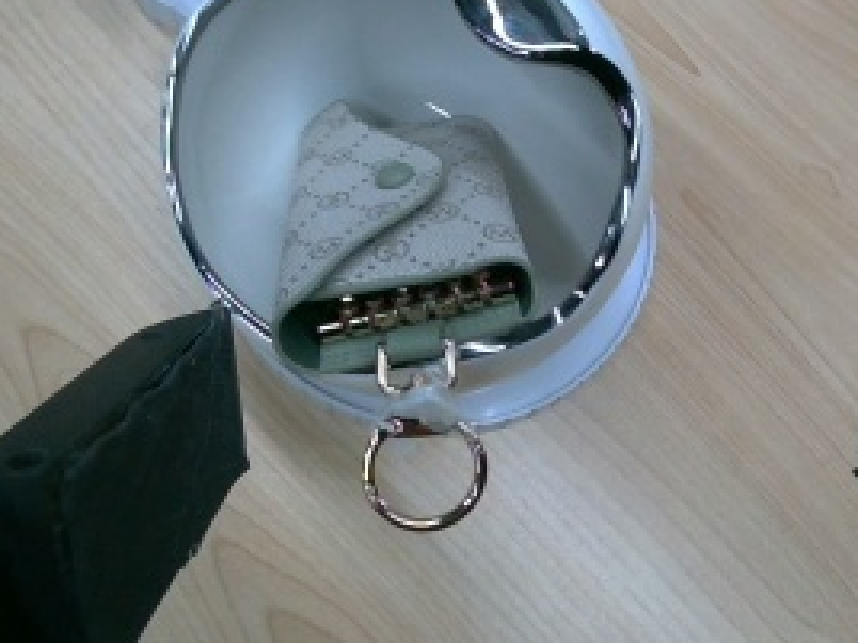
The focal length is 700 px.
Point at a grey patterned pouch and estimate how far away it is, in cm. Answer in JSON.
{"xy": [404, 263], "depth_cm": 16.5}
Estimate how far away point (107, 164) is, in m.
0.258
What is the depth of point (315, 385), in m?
0.230
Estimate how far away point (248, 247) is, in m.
0.203
